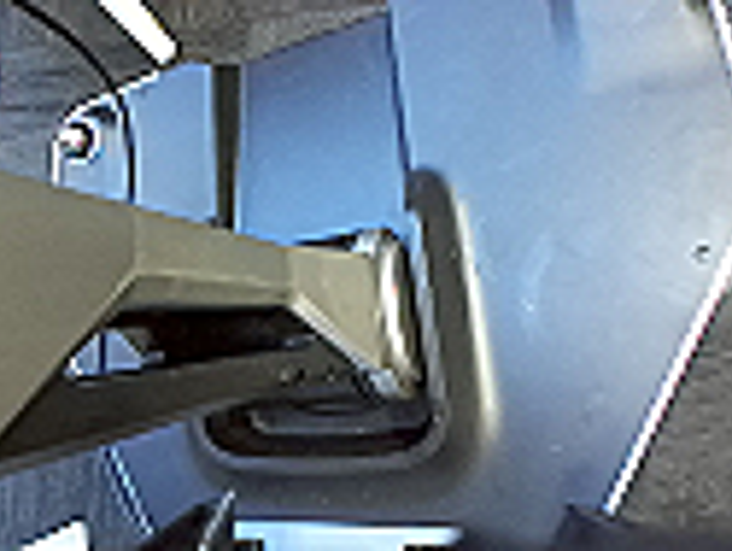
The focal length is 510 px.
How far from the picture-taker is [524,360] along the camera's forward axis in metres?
0.399

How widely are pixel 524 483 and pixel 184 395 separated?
0.944 feet

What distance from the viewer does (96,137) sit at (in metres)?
0.563

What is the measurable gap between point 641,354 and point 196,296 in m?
0.319

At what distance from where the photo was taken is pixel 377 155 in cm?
50.1

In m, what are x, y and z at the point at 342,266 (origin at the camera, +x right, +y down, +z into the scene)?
(-0.015, -0.005, 0.320)

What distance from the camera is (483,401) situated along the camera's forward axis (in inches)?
15.81

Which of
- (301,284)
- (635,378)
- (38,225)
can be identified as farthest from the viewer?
(635,378)

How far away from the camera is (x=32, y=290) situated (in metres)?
0.120

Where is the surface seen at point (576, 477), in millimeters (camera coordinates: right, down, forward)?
(147, 142, 376)

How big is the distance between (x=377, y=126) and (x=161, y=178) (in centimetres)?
23.8

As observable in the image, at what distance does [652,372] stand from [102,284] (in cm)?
36.3

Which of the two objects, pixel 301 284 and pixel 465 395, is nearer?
pixel 301 284

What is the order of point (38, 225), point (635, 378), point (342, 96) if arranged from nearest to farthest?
point (38, 225) < point (635, 378) < point (342, 96)

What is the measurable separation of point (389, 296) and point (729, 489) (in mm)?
451

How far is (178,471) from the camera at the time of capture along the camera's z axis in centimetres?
46.8

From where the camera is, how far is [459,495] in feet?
1.295

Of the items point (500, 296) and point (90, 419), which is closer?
point (90, 419)

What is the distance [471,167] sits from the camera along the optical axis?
1.433 ft

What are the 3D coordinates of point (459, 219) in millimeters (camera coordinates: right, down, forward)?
(76, -46, 432)

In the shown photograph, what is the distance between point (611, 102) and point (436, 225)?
15.9cm

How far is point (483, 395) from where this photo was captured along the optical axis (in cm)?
40.2

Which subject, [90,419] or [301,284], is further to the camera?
[301,284]
